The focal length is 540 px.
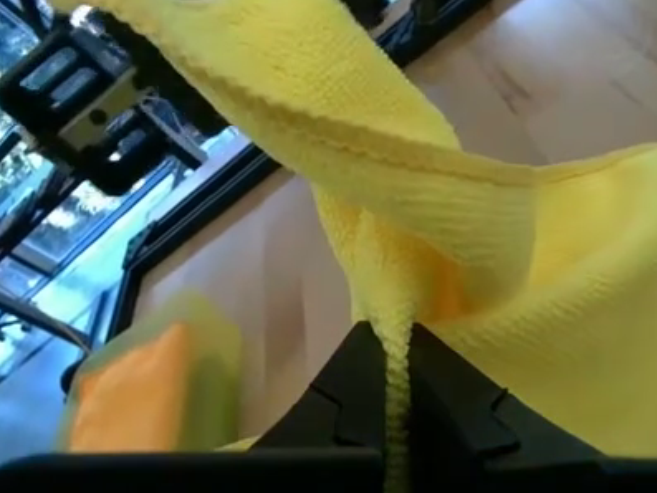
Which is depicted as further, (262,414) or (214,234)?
(214,234)

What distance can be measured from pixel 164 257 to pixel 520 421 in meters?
0.755

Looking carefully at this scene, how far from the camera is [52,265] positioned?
13.562 ft

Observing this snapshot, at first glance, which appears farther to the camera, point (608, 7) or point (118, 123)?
point (608, 7)

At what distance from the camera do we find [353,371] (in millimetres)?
79

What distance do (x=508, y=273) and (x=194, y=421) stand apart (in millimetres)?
364

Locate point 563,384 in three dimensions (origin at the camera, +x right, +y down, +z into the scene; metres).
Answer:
(0.056, 0.033, 0.124)

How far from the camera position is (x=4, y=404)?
350.5cm

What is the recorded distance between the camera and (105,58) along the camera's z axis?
210 millimetres

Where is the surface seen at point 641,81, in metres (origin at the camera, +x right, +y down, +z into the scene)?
(0.221, -0.116, 0.370)

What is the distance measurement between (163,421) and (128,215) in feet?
12.210

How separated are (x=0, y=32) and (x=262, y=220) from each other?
10.806 feet

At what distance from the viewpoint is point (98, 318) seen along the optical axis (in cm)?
323.8

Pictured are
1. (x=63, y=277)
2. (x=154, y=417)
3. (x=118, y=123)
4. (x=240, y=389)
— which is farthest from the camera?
(x=63, y=277)

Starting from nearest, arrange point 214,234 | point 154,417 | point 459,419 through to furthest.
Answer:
point 459,419
point 154,417
point 214,234

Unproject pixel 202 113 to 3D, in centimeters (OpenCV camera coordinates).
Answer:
(-4.8, -5.0, 20.6)

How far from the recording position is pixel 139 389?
452 mm

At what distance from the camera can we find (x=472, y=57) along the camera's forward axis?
0.532 meters

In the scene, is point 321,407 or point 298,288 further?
point 298,288

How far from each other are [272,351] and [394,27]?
40.8 cm

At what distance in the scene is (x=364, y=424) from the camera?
0.064 m

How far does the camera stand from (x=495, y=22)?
539 mm

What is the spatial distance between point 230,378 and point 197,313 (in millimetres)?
65
